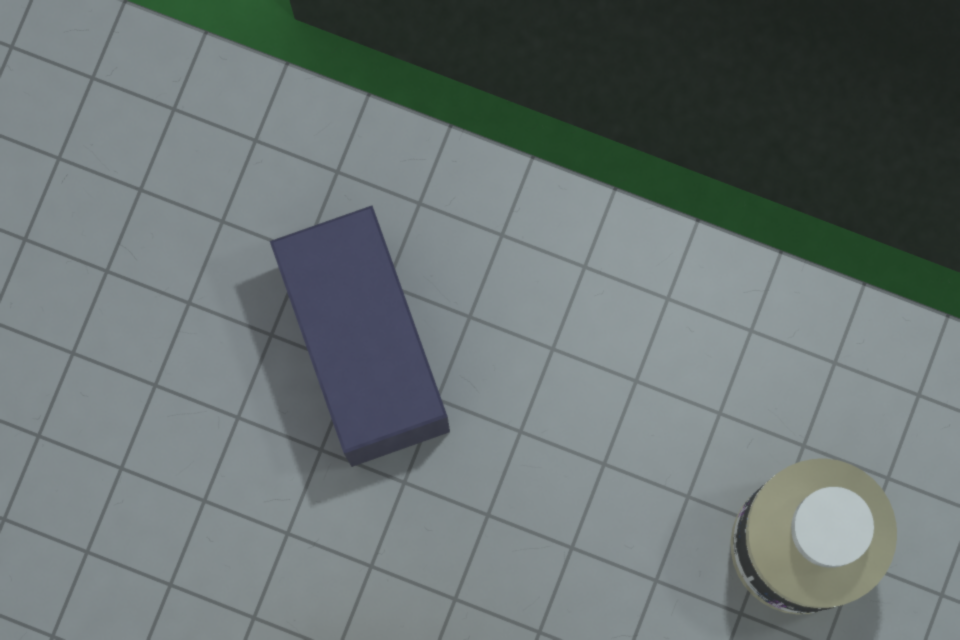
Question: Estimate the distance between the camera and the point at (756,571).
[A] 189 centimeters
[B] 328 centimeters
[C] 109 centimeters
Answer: [C] 109 centimeters

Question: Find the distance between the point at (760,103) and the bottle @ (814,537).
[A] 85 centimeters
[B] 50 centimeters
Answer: [A] 85 centimeters

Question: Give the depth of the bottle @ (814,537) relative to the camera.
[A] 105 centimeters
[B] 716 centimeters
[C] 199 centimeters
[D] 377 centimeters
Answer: [A] 105 centimeters

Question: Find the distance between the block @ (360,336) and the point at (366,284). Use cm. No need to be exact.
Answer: 2 centimeters

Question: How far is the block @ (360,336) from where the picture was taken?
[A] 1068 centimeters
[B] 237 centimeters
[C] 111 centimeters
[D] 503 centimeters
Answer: [C] 111 centimeters

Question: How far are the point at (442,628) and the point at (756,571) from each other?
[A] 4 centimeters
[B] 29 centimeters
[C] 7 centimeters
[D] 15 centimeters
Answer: [D] 15 centimeters

